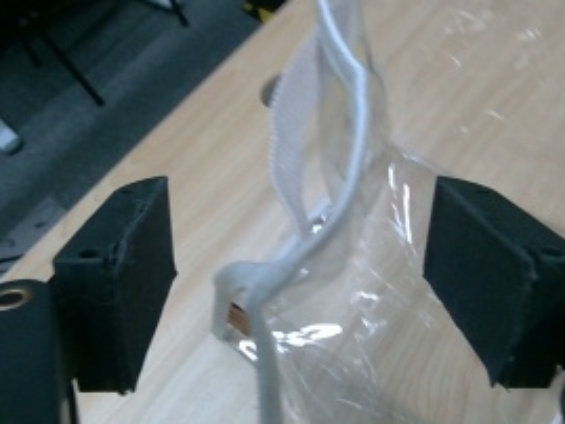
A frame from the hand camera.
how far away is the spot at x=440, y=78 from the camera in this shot The camera is 392 millimetres from the spot at x=440, y=78.
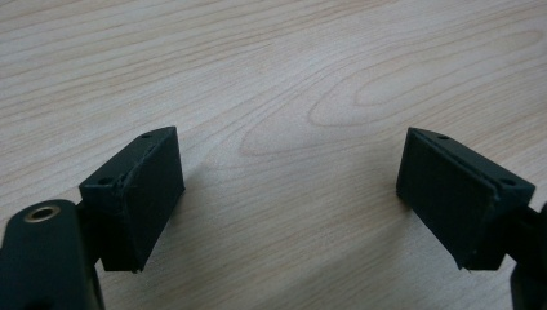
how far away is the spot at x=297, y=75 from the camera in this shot The camera is 122 millimetres from the spot at x=297, y=75.
